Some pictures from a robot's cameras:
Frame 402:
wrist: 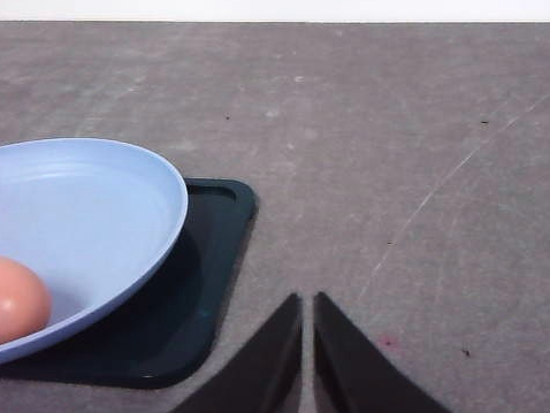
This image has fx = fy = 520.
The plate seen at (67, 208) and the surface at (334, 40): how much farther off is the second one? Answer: 27.4 centimetres
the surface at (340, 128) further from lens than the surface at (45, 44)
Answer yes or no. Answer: no
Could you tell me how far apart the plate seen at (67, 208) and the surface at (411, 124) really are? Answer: 27.8 centimetres
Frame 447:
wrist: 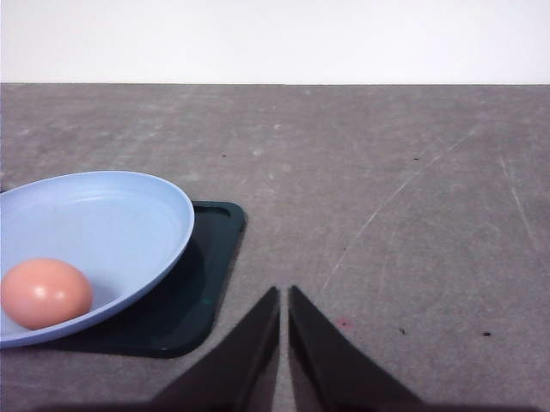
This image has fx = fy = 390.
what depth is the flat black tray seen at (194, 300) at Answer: 26.9 centimetres
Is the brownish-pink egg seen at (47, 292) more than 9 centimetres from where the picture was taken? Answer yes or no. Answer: yes
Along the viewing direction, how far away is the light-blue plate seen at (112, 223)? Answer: 34.1 centimetres
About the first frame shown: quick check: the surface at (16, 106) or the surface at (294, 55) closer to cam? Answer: the surface at (16, 106)
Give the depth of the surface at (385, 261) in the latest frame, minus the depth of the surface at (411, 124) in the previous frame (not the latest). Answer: -13.5 centimetres
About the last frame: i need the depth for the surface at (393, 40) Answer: 64.4 centimetres
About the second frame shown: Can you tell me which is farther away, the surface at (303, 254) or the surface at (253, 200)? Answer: the surface at (253, 200)
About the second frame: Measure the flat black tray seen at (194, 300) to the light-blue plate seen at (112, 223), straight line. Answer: 12.3 centimetres
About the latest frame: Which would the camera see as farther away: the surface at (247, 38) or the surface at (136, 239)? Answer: the surface at (247, 38)
